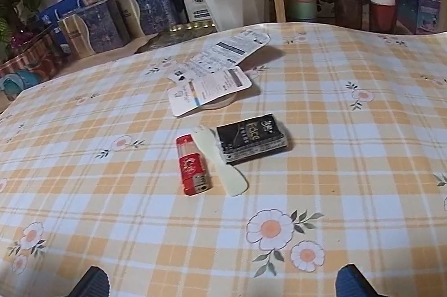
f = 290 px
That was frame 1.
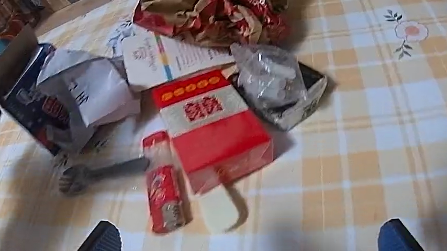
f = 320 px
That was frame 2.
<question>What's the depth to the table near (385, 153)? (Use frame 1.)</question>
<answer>about 0.258 m</answer>
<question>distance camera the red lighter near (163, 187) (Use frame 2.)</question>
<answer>about 0.211 m</answer>
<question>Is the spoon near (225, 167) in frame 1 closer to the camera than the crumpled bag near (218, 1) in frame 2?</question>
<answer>nope</answer>
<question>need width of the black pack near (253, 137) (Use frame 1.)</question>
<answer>about 0.063 m</answer>
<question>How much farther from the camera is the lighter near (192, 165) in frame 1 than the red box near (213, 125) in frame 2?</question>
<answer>0.076 m</answer>
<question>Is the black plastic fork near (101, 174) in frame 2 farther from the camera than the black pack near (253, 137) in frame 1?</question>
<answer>nope</answer>
